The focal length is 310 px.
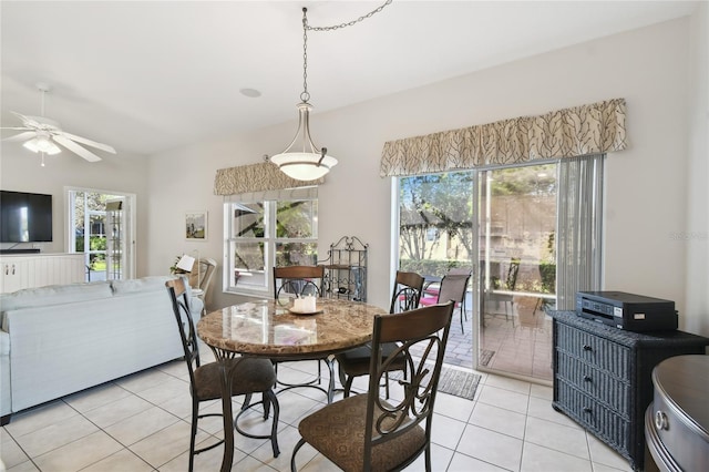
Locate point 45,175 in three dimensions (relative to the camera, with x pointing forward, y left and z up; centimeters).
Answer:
(491, 483, 95)

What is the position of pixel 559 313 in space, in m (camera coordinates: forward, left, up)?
(2.37, -1.55, -0.58)

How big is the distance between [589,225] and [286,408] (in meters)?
2.80

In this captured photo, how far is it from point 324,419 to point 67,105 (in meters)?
4.88

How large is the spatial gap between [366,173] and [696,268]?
2805mm

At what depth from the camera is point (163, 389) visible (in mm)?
2664

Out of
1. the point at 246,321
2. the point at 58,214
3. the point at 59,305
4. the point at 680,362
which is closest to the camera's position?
the point at 680,362

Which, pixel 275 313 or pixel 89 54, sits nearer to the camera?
pixel 275 313

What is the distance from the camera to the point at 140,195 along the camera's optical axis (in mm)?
6012

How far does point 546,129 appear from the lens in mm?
2605

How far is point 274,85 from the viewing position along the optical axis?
11.0 ft

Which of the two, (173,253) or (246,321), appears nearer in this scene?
(246,321)

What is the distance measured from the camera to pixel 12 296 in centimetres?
219

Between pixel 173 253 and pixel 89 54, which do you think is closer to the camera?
pixel 89 54

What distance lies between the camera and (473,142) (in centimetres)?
292

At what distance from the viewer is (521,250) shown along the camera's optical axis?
293 cm

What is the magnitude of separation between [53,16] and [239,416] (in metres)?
3.29

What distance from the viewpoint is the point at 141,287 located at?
2.82 metres

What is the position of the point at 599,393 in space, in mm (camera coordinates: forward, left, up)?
(1987, -1556, -1001)

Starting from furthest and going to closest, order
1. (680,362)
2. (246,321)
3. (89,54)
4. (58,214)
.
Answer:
(58,214) → (89,54) → (246,321) → (680,362)

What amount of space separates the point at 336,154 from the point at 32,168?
475 cm

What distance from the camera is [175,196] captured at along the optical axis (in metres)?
5.62

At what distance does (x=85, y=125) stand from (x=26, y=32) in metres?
2.32
